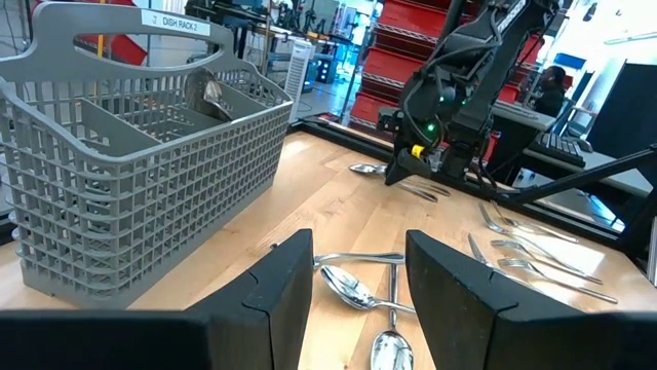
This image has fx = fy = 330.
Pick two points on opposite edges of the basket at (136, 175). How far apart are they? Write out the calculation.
Real span ~ 29.3 cm
Edges: (6, 155), (278, 155)
Span in the image = 278 - 6 = 272 px
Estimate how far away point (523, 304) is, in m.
0.06
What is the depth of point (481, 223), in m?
0.60
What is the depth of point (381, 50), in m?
2.53
